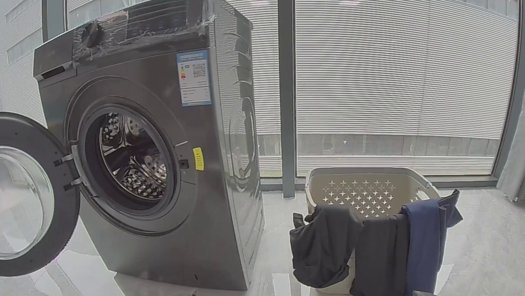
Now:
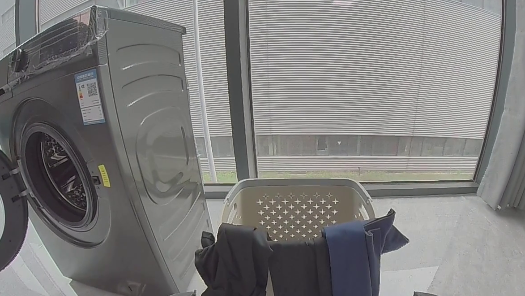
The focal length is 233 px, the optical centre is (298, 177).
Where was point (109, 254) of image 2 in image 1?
[181, 242]
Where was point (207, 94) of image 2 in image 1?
hidden
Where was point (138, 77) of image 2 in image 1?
[229, 65]
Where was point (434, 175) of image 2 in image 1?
[457, 170]
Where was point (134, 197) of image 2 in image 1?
[226, 181]
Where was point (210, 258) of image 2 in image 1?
[306, 236]
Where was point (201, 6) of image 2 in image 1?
[248, 4]
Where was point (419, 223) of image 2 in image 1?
hidden
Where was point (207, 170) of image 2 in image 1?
hidden
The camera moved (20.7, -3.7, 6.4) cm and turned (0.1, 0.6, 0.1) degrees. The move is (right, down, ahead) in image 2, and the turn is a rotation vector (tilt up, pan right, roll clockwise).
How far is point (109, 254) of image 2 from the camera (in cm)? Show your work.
Same point in image 1: (181, 242)
Lens distortion: too large to triangulate
Estimated depth ≈ 54.6 cm
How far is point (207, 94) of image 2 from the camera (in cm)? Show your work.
Same point in image 1: hidden, so can't triangulate
Estimated depth ≈ 108.8 cm
